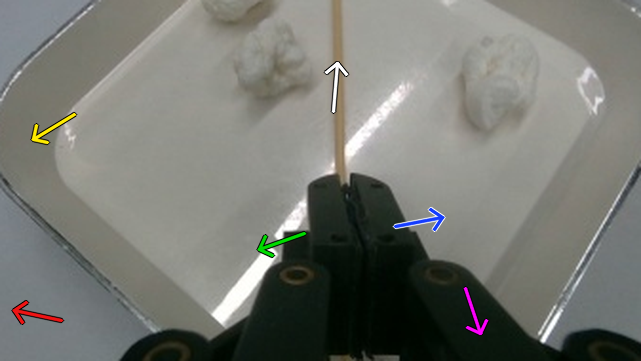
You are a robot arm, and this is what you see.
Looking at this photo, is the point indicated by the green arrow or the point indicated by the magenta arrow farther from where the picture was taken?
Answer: point indicated by the green arrow
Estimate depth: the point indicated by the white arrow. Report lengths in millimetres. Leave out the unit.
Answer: 133
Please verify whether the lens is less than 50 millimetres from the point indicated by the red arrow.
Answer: no
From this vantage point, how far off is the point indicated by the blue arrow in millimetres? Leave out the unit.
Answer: 117
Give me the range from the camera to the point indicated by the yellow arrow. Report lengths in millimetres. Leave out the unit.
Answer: 114
